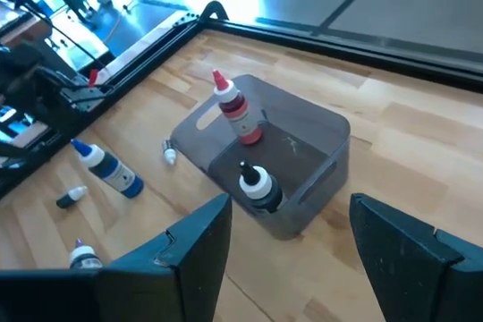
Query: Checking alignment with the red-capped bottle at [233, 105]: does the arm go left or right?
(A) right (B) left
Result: (B)
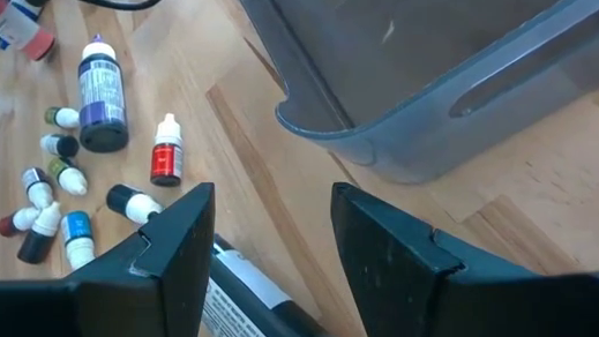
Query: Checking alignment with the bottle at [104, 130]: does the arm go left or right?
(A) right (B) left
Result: (B)
